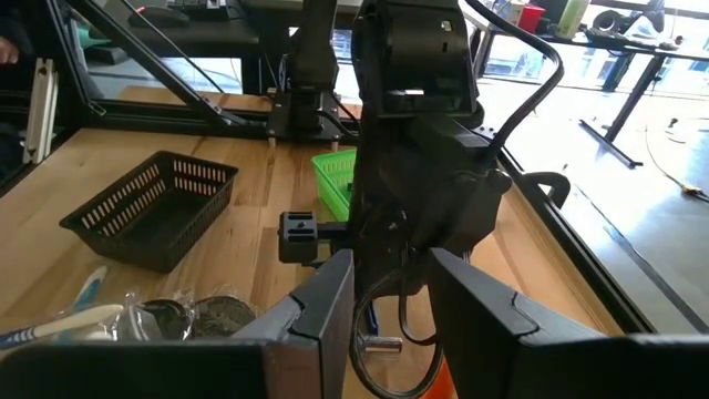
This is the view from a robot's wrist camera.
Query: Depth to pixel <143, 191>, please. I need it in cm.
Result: Approx. 43.8 centimetres.
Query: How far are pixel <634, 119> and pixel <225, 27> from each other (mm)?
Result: Approx. 3558 millimetres.
